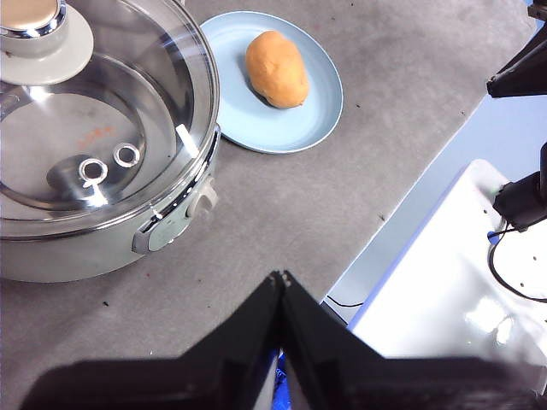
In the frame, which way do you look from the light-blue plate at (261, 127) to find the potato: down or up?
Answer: up
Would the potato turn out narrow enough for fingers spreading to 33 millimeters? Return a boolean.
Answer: false
